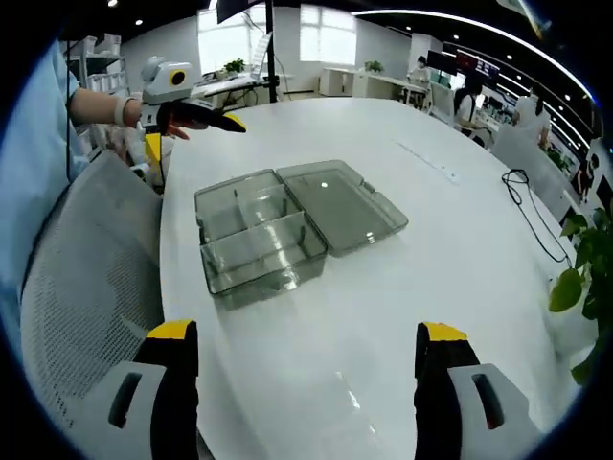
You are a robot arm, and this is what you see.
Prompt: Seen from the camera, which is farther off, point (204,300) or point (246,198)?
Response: Point (246,198), by depth.

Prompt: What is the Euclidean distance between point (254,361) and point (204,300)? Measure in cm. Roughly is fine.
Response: About 9 centimetres apart.

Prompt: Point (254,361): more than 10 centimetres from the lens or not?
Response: yes

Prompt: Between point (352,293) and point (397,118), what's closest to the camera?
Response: That's point (352,293).

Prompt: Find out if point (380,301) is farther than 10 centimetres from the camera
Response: yes

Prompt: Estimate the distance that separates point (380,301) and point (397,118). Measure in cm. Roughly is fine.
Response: approx 75 centimetres

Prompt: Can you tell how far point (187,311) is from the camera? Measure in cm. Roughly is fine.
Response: 18 centimetres from the camera.

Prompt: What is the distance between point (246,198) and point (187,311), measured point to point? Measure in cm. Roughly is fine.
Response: approx 18 centimetres

